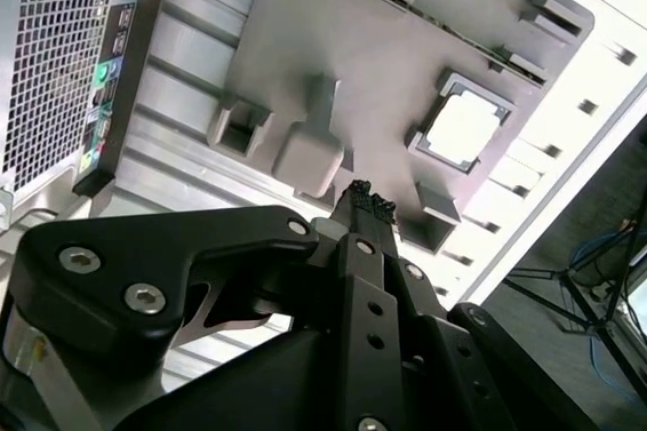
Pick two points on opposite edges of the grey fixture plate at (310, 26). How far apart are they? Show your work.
Real size: about 21.7 cm
Edge pixels: (252, 9), (520, 129)
Size in the image = sqrt((520 - 252)^2 + (129 - 9)^2) = 294 px
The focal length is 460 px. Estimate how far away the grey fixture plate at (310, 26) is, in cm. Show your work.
Distance = focal length * real size / size in the image = 460 * 21.7 / 294 = 34.0 cm
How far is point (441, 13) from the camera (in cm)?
30.7
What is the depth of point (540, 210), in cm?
39.2
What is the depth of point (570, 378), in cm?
162.2
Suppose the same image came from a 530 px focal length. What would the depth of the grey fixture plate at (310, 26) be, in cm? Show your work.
Distance = focal length * real size / size in the image = 530 * 21.7 / 294 = 39.1 cm
